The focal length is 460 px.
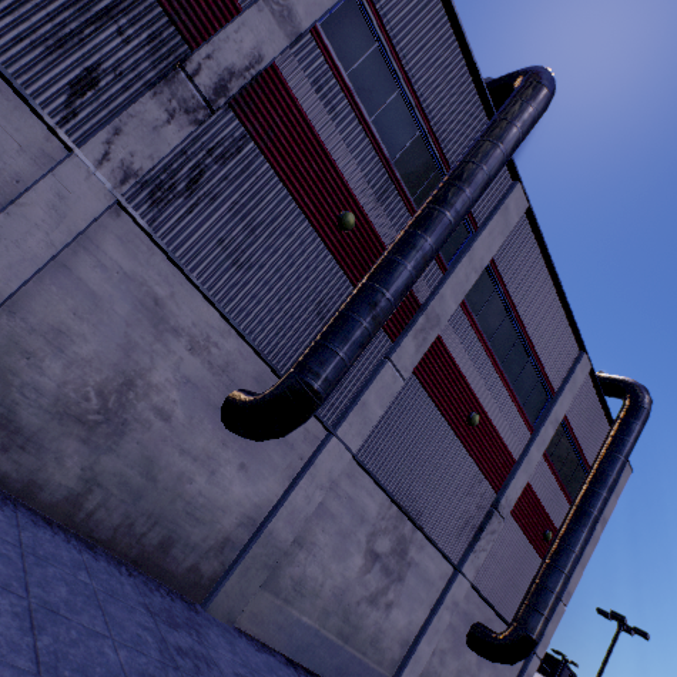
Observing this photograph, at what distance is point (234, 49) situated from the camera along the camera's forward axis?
8.77 meters

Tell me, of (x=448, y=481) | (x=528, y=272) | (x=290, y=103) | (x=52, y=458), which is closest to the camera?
(x=52, y=458)

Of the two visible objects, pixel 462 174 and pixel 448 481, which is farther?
pixel 448 481

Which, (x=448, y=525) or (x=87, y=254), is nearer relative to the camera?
(x=87, y=254)

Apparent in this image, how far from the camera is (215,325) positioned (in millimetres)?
9242

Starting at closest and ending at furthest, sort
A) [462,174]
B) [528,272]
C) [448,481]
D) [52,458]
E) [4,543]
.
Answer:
[4,543] → [52,458] → [462,174] → [448,481] → [528,272]

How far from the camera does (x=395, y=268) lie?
388 inches

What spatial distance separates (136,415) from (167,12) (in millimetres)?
7327

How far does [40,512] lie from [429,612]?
12616mm

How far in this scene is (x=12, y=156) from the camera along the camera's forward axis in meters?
6.79

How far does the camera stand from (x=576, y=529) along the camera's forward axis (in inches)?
682

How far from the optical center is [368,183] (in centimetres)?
1150

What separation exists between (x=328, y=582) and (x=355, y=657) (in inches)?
118

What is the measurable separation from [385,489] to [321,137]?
911 cm

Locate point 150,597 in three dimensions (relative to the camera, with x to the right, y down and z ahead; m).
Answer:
(-3.40, 4.69, 7.71)

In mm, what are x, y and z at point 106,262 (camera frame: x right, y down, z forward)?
(-4145, -1333, 7789)

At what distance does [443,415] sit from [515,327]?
14.6 feet

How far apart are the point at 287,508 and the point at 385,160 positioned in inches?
349

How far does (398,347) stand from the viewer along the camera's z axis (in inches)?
490

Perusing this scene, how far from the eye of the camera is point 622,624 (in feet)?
85.1

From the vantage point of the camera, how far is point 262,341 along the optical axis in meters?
9.99

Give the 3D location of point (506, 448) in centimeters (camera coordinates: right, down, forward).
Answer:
(591, 396, 1681)

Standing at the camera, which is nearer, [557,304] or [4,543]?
[4,543]
